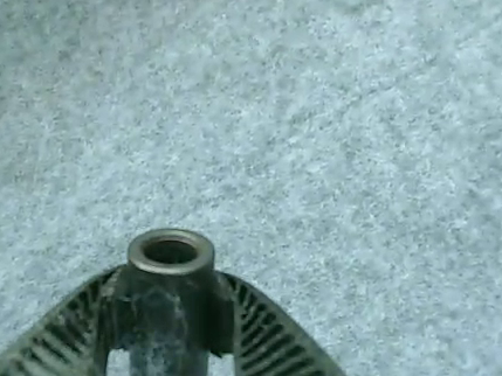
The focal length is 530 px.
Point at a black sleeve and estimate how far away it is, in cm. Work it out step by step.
Location: (166, 338)
Opposite edges: (112, 315), (232, 317)
Apparent span = √((232 - 112)² + (317 - 315)²) = 120 px
Actual span ≈ 2.6 cm
Depth = focal length × actual span / apparent span = 530 × 2.6 / 120 = 11.5 cm
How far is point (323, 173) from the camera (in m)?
0.21
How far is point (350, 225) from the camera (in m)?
0.20
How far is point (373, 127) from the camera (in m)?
0.21
